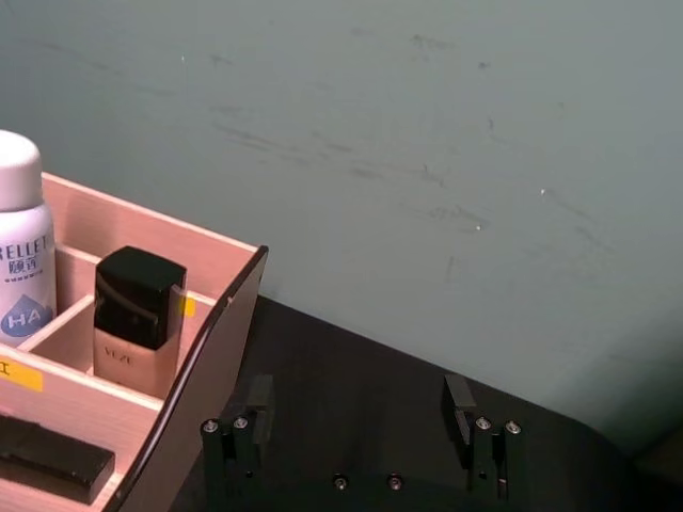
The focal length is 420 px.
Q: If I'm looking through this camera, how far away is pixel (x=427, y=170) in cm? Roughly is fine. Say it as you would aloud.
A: Thirty-eight centimetres
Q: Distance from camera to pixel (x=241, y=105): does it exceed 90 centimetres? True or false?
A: False
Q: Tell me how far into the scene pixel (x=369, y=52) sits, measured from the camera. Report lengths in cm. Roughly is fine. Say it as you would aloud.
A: Thirty-five centimetres
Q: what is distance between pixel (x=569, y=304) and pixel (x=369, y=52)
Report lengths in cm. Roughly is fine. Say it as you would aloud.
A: Thirty centimetres
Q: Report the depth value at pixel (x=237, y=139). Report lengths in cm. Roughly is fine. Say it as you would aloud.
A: Forty-one centimetres
